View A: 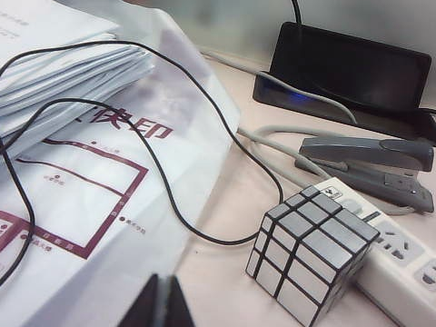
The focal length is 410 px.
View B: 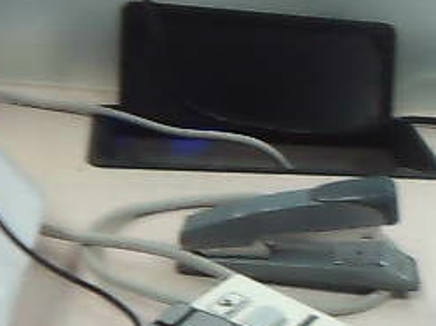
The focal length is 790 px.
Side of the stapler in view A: right.
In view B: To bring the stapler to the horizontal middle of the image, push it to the left.
